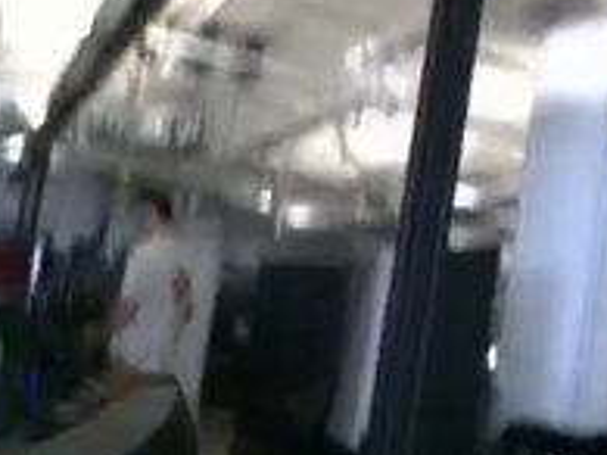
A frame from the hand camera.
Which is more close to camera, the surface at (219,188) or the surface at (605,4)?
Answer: surface at (605,4)
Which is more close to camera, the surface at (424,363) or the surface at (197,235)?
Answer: surface at (424,363)
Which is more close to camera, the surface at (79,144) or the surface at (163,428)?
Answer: surface at (163,428)
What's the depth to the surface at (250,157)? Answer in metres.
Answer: 5.19
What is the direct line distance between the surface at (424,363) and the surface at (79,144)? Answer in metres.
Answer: 4.38
